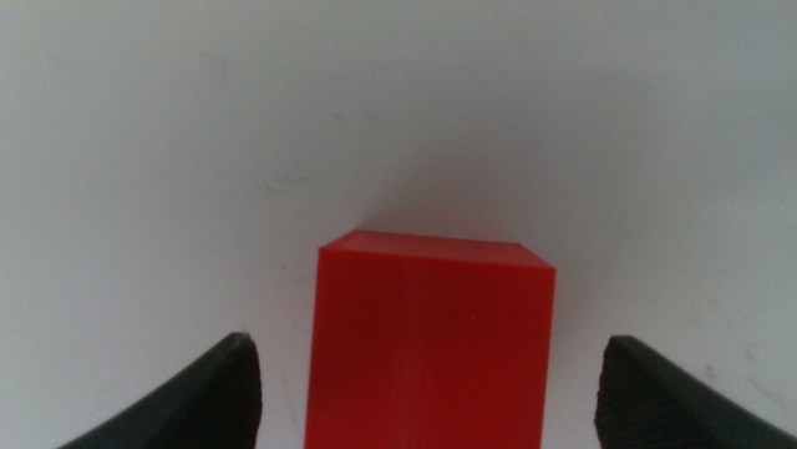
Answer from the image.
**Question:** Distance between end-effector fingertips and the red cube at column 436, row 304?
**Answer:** approx 1.5cm

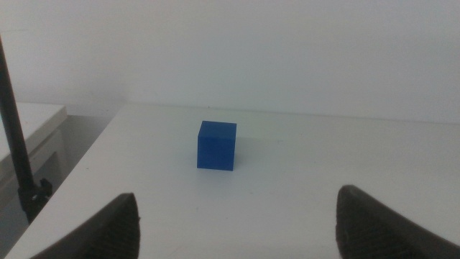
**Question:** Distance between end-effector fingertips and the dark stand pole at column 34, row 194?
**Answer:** approx 43.9cm

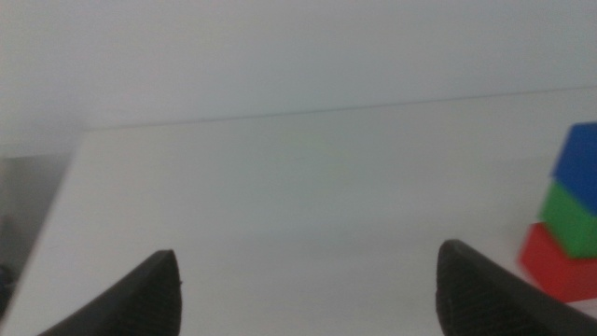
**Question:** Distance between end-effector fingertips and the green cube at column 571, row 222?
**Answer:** approx 29.0cm

